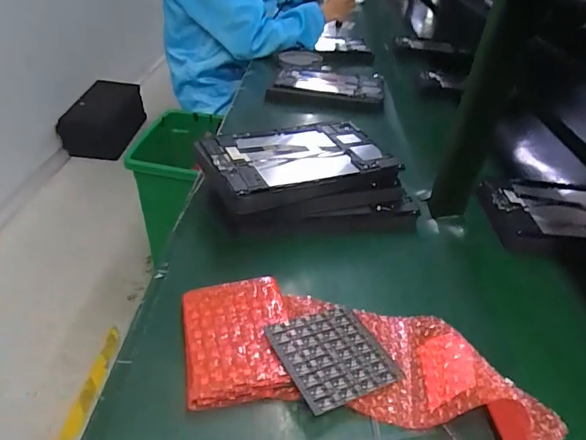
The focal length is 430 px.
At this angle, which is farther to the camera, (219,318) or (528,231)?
(528,231)

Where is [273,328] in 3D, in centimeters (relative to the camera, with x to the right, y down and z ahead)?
(-1.8, 10.2, 41.0)

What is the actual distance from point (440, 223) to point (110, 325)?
39.33 inches

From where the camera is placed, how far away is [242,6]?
1.086 metres

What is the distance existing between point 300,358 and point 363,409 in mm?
69

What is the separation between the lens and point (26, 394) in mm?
1049

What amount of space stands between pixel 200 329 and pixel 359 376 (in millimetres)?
153

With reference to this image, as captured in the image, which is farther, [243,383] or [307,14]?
[307,14]

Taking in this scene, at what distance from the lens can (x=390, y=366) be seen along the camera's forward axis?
412 millimetres

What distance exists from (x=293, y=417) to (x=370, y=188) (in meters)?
0.311

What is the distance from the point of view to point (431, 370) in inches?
15.42

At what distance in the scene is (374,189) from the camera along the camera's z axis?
22.69 inches

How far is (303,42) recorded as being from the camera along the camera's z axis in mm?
1085

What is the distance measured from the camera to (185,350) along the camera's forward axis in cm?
39.9

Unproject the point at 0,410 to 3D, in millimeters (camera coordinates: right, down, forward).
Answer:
(-676, 440, 1004)

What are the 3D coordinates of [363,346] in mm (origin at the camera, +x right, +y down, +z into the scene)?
(69, 123, 421)

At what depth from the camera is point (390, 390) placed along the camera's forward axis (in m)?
0.391

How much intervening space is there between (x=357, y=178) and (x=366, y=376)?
0.826ft

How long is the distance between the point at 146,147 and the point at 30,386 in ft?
2.142

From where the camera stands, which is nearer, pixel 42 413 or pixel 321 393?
pixel 321 393

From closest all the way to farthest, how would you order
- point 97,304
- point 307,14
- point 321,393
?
point 321,393 → point 307,14 → point 97,304

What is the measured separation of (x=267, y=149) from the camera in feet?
1.871

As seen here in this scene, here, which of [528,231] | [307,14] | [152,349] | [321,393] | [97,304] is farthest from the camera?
[97,304]
